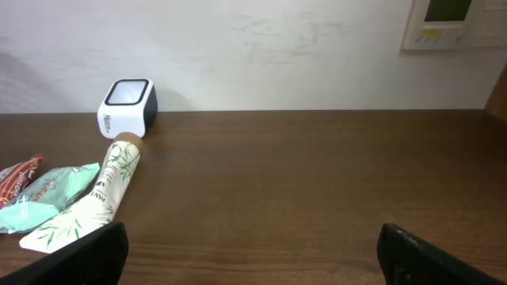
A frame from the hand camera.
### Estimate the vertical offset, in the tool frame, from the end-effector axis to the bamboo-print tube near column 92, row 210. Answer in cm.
12 centimeters down.

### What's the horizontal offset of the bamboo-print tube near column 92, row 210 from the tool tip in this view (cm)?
18 centimeters to the left.

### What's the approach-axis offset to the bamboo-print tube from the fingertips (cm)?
16 centimeters.

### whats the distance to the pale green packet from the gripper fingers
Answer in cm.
33 centimeters.

